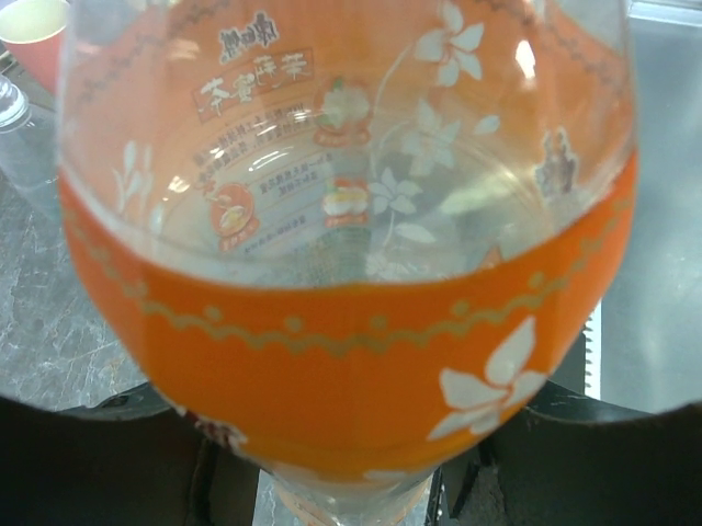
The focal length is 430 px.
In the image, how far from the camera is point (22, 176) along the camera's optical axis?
28.8 centimetres

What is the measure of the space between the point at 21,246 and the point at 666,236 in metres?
0.698

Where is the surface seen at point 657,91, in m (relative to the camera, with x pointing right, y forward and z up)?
(0.397, 0.561, 0.229)

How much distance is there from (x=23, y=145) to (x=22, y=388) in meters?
0.246

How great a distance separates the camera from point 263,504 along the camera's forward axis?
35.1 centimetres

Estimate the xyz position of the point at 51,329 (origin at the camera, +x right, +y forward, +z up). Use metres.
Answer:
(-0.301, 0.418, -0.063)

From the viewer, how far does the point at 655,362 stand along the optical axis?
40.0 centimetres

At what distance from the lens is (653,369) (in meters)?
0.397

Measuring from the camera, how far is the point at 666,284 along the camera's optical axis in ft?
1.429

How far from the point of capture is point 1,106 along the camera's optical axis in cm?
25.6

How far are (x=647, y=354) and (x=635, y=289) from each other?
67 mm

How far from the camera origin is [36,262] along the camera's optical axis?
1.478ft

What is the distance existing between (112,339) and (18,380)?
0.288 ft

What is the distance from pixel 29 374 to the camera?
0.399 meters

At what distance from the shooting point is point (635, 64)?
1.920ft

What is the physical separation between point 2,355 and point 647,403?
1.972ft

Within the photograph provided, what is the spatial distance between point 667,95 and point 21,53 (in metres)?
0.774

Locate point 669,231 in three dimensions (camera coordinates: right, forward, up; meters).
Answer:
(0.341, 0.464, 0.036)
